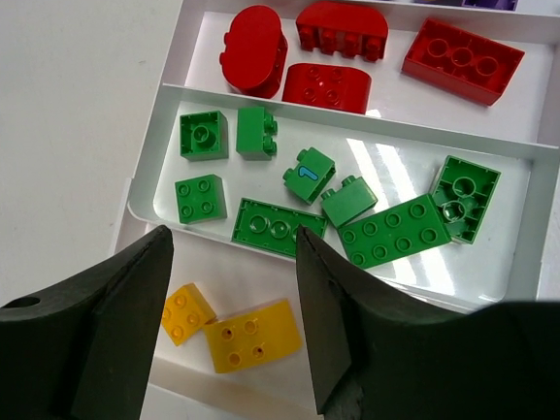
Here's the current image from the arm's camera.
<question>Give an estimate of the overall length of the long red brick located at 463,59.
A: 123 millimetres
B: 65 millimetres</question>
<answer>B</answer>
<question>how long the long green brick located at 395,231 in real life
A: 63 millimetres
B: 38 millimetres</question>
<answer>A</answer>
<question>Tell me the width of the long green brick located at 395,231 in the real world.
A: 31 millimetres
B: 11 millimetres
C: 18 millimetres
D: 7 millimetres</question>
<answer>A</answer>
